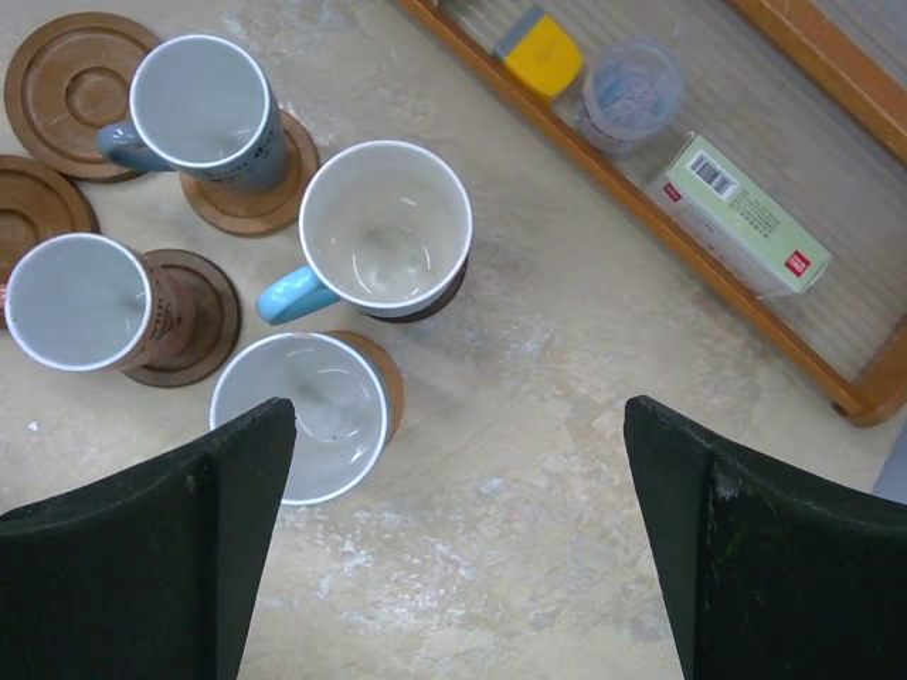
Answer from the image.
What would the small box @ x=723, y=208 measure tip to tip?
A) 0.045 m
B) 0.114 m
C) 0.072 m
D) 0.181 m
B)
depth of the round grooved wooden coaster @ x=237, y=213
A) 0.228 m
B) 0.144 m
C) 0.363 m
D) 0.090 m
C)
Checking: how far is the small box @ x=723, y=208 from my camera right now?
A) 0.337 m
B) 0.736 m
A)
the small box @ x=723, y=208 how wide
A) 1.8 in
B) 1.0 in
A)
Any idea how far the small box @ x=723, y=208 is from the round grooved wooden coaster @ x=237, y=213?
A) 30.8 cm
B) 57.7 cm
A)
